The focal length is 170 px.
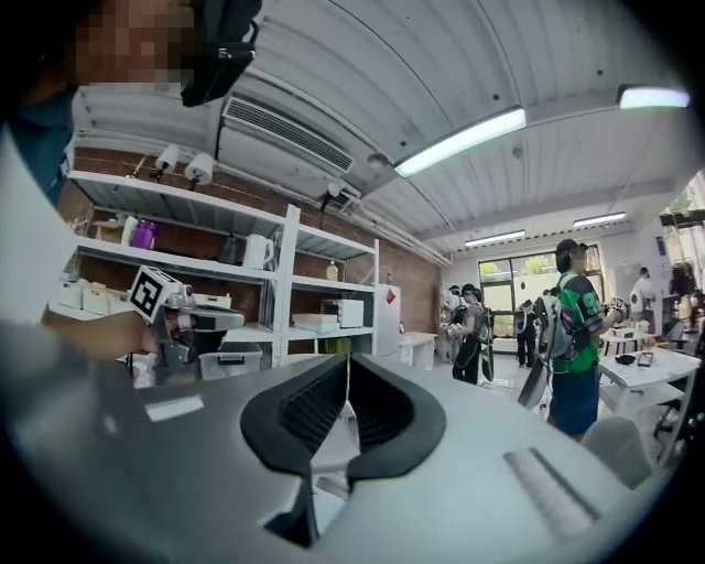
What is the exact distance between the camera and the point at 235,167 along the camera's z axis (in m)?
1.384

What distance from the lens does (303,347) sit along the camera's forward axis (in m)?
1.801

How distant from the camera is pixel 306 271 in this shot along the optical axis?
197.4cm

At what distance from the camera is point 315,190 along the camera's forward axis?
1.831 m

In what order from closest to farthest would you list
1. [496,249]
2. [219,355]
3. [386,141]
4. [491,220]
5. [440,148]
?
1. [219,355]
2. [440,148]
3. [386,141]
4. [491,220]
5. [496,249]

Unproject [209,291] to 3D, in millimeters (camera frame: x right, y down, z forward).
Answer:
(-1317, 150, 1286)

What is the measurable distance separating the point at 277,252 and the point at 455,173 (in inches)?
93.51

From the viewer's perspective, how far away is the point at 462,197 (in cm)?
216.8

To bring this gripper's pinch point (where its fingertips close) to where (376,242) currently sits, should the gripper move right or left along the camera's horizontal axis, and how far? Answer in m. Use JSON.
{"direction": "right", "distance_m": 0.298}

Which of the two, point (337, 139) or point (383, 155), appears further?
point (337, 139)

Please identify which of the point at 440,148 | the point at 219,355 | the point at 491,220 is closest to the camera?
the point at 219,355

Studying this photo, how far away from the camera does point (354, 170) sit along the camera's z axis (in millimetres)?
1905

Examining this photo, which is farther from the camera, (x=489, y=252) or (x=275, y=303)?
(x=489, y=252)

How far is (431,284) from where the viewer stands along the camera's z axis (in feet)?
14.118

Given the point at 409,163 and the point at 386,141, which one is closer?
the point at 409,163

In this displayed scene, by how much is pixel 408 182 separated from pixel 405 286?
2.088 m

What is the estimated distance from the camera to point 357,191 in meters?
2.075

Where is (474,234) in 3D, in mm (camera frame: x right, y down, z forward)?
(2754, -922, 3172)

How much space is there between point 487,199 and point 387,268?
2078 mm

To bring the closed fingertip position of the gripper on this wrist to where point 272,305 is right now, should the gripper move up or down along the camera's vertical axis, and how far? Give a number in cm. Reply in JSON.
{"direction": "down", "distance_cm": 25.4}

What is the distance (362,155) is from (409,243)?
77.72 inches

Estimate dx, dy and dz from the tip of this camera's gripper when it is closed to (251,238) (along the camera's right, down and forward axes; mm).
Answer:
(-696, -315, 965)

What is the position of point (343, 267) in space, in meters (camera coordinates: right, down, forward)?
(-0.105, -0.114, 2.289)

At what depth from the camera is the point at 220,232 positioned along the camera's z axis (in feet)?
4.438

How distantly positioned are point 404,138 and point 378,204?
1.288 metres

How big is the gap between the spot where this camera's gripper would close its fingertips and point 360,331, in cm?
154.3

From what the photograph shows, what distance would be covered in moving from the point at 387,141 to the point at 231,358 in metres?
2.296
